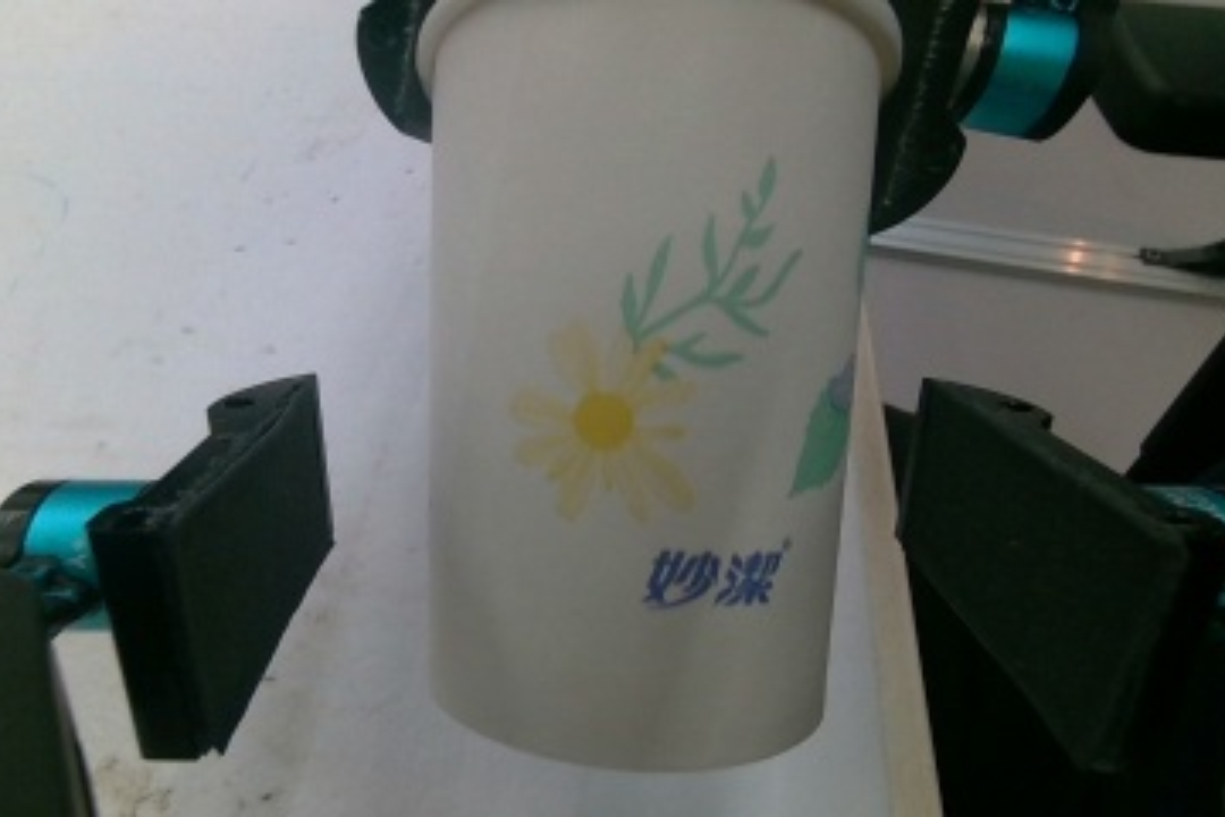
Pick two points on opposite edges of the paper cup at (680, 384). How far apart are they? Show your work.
Physical size ≈ 4.8 cm
Edge pixels: (433, 384), (848, 384)
Size in the image = 848 - 433 = 415 px
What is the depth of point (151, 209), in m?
0.297
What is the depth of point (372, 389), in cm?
24.2
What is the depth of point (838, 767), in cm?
17.4
